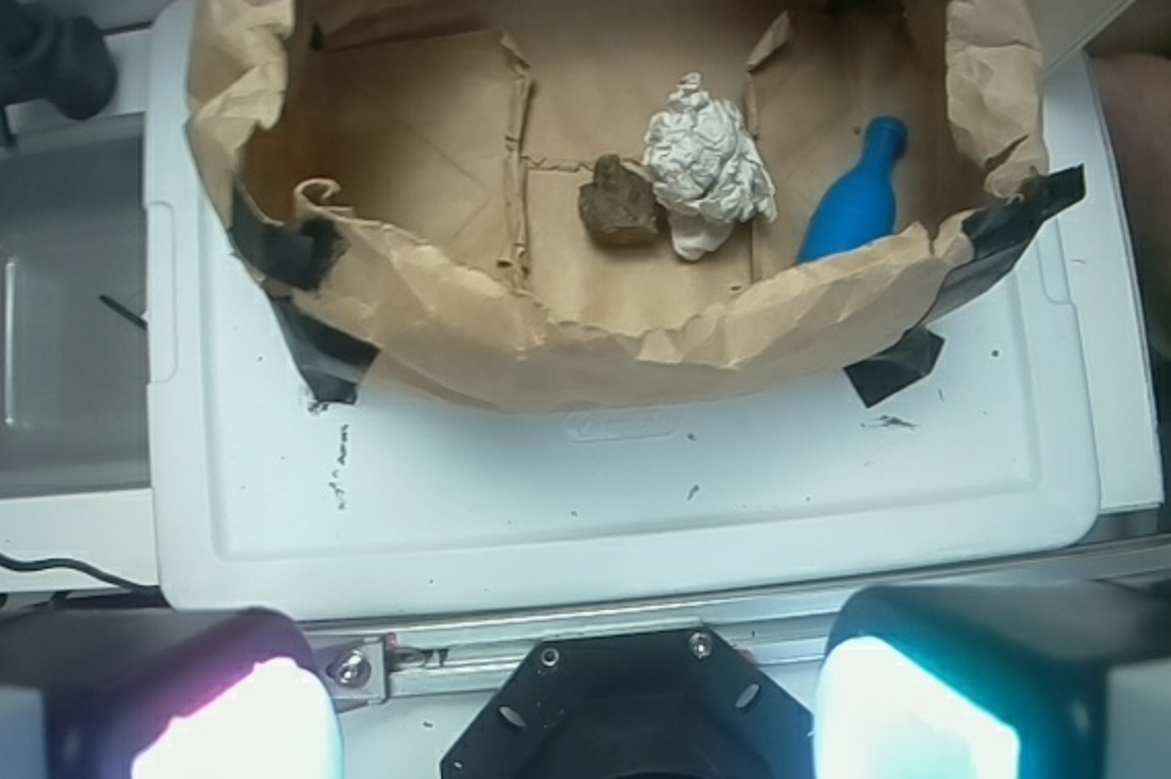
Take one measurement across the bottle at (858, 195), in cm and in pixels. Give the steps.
Actual size: about 2.8 cm
Edges: (835, 184), (896, 214)
Apparent size = sqrt((896 - 835)^2 + (214 - 184)^2) = 68 px
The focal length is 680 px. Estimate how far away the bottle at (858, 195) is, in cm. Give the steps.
Depth = focal length * actual size / apparent size = 680 * 2.8 / 68 = 28.0 cm
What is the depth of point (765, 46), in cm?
28.6
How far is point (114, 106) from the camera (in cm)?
32.4
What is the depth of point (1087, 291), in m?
0.29
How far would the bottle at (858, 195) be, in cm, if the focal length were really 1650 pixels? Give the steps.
Depth = focal length * actual size / apparent size = 1650 * 2.8 / 68 = 67.9 cm
